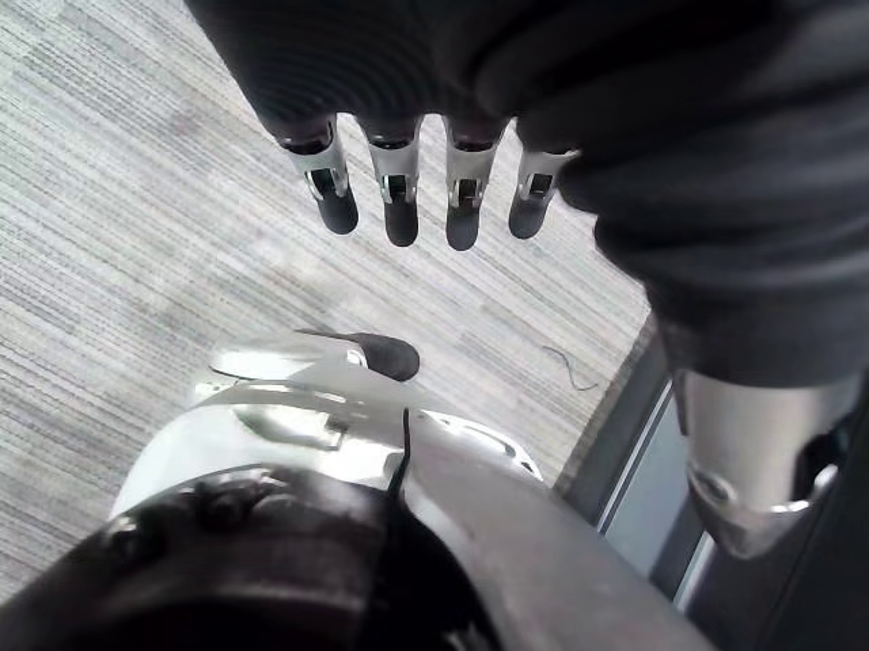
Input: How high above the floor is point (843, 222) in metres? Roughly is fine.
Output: It's 0.54 meters up.
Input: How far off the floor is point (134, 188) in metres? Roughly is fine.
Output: Its height is 0.00 meters.
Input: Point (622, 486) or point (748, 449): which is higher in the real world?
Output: It's point (748, 449).
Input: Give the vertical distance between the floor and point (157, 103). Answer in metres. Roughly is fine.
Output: Its height is 0.00 meters.
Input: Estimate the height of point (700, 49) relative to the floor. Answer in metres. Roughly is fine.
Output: It's 0.55 meters up.
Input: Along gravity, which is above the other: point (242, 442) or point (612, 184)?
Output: It's point (612, 184).
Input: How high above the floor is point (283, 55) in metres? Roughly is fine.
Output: Its height is 0.50 meters.
